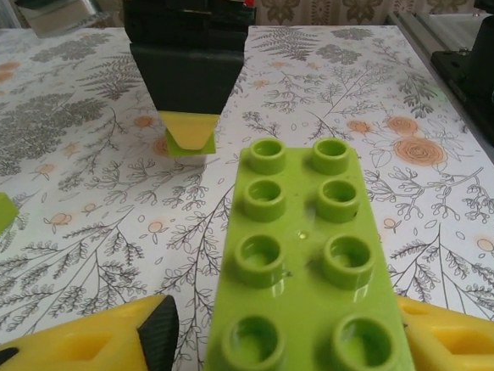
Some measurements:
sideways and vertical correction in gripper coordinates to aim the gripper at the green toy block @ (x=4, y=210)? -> left 17.3cm, then down 3.4cm
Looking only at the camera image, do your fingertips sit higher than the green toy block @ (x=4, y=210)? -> no
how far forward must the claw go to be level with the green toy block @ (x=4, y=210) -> 11.7cm
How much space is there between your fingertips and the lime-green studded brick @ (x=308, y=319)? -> 3.8cm
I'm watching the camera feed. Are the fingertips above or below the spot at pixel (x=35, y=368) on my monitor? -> above
